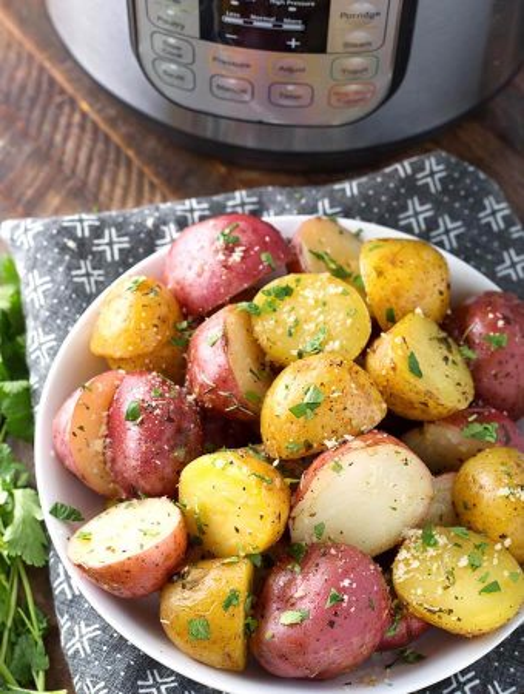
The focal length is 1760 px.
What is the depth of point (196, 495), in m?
0.633
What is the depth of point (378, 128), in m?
0.822
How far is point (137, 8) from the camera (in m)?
0.768
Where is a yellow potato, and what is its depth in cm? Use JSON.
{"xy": [318, 406], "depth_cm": 63.8}
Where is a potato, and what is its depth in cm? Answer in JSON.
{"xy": [362, 495], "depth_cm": 63.4}
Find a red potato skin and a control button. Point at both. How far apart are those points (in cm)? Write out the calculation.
Red potato skin: at (324, 622), depth: about 61.1 cm
Control button: at (292, 94), depth: about 78.7 cm
Difference across the image: about 20.8 cm
Depth difference = 78.7 - 61.1 = 17.6 cm
Straight-line distance = sqrt(difference across the image^2 + depth difference^2) = sqrt(20.8^2 + 17.6^2) = 27.2 cm
